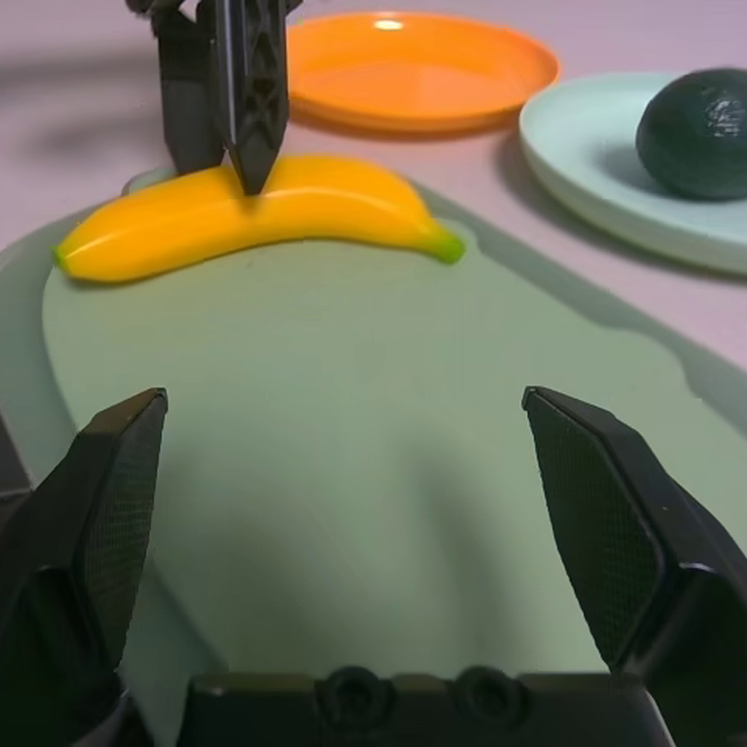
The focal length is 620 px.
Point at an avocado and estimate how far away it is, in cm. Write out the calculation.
Position in the image: (719, 133)
Edges: (718, 69), (718, 199)
Size in the image = 199 − 69 = 130 px
Real size ≈ 5.3 cm
Distance from the camera = focal length × real size / size in the image = 620 × 5.3 / 130 = 25.3 cm
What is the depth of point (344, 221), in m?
0.26
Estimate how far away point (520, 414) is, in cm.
20.0
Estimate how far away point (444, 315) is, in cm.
23.6
